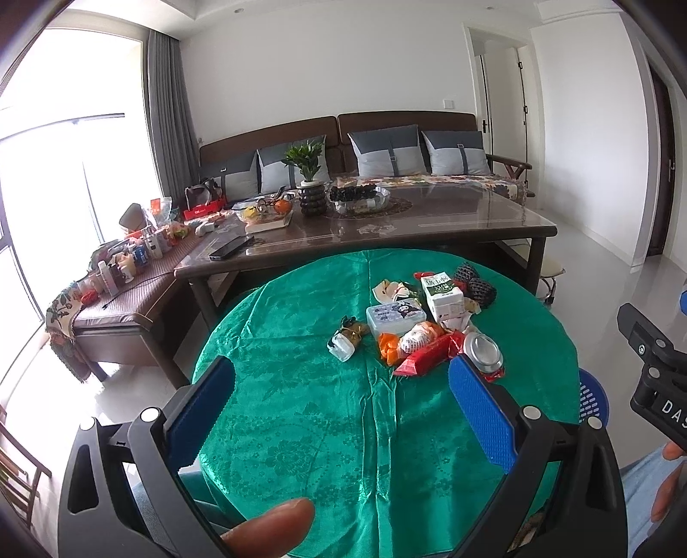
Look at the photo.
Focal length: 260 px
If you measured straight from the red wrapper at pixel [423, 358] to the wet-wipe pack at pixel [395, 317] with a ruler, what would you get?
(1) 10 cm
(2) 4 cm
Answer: 1
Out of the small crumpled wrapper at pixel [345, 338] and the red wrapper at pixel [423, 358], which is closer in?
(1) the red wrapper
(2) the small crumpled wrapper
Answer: 1
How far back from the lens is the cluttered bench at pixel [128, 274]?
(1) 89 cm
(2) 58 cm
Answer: 1
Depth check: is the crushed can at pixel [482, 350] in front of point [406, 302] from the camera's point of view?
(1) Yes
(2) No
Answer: 1
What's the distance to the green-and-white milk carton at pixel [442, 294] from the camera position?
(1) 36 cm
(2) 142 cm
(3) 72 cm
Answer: 1
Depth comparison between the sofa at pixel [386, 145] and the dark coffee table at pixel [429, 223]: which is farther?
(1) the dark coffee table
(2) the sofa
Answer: 2
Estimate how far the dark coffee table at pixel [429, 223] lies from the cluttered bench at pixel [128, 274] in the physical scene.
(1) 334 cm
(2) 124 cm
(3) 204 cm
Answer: 2
